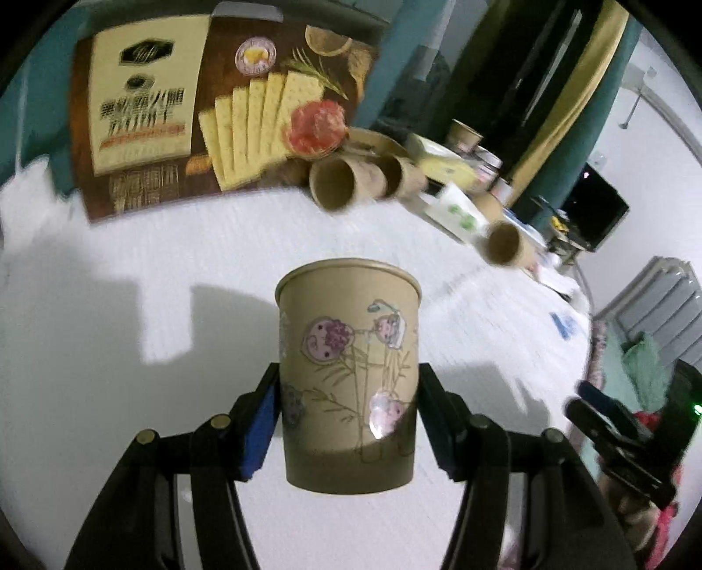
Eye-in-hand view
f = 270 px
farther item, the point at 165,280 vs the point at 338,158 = point at 338,158
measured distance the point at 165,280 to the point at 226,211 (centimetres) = 11.3
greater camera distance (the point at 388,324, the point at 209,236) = point at 209,236
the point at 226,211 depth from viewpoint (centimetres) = 26.8
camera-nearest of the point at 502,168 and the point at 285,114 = point at 285,114
